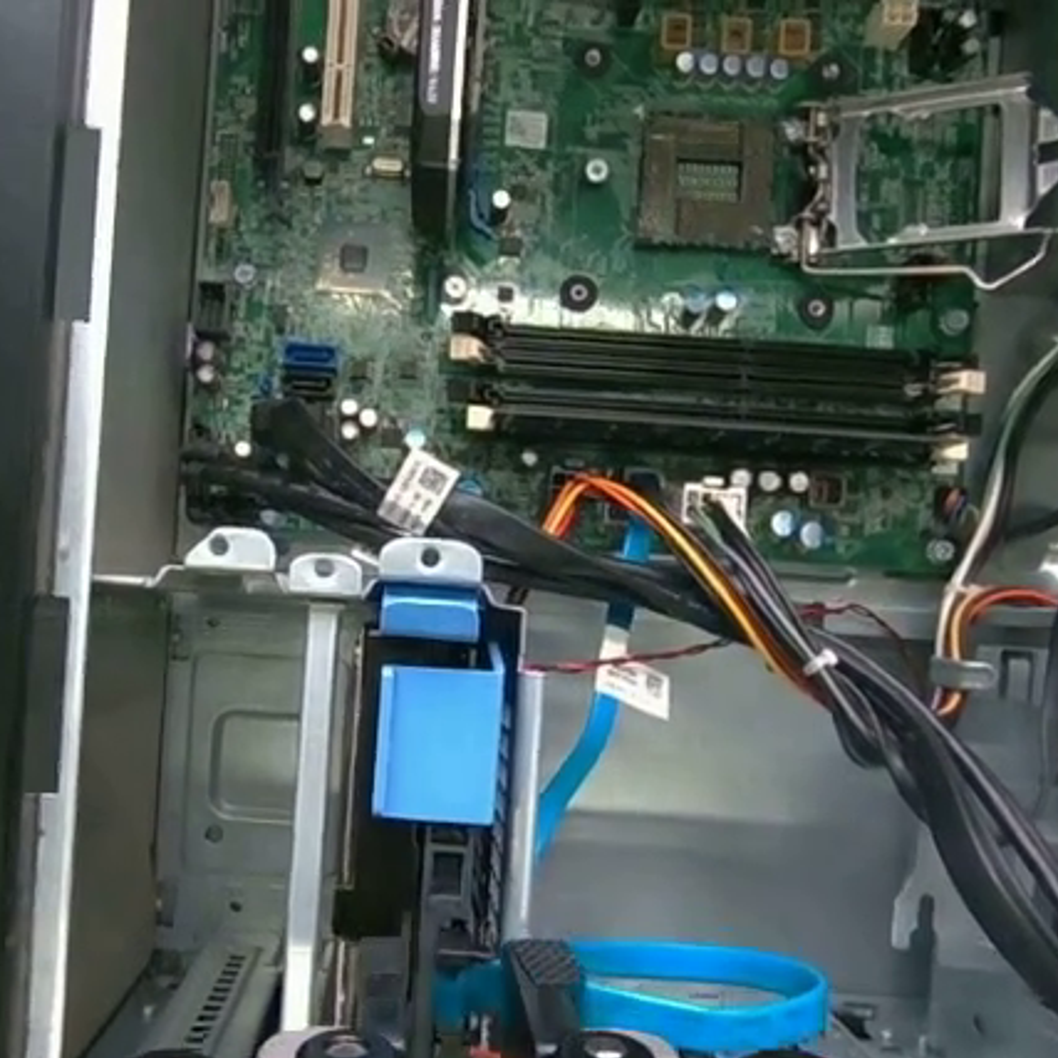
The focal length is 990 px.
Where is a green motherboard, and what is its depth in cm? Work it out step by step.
Location: (315, 258)
Opposite edges: (202, 230), (973, 294)
Span in pixels = √((973 − 202)² + (294 − 230)²) = 774 px
Physical span ≈ 24.2 cm
Distance from the camera = focal length × physical span / span in pixels = 990 × 24.2 / 774 = 31.0 cm
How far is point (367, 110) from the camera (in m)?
0.31
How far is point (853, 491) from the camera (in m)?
0.30
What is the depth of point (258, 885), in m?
0.32
